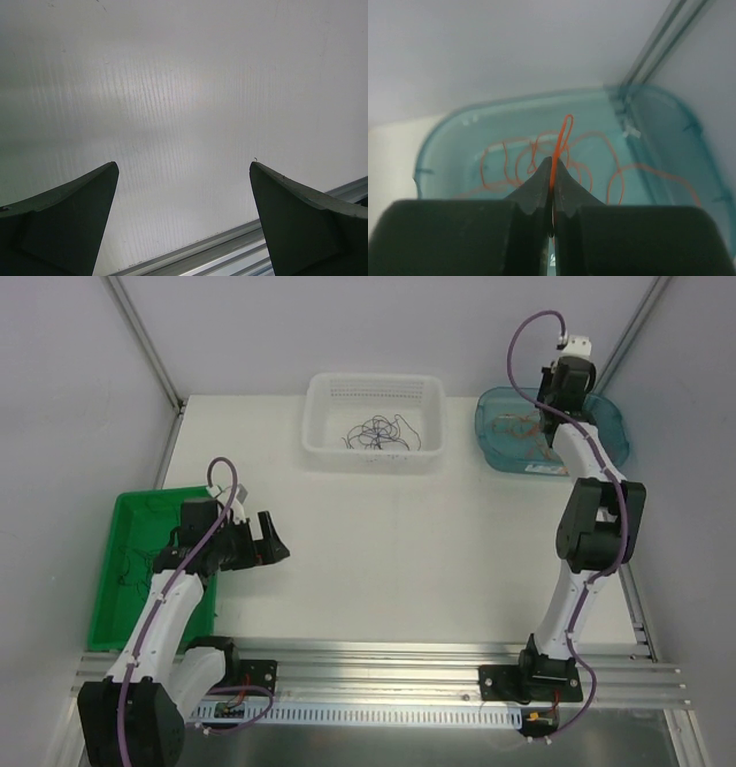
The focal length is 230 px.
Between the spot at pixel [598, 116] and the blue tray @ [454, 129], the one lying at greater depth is the spot at pixel [598, 116].
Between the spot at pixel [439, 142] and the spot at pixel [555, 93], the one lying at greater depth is the spot at pixel [555, 93].
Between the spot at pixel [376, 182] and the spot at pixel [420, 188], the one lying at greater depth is the spot at pixel [376, 182].
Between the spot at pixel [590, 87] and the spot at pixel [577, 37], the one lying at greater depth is the spot at pixel [590, 87].
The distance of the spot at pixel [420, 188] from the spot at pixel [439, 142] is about 2.4 inches.
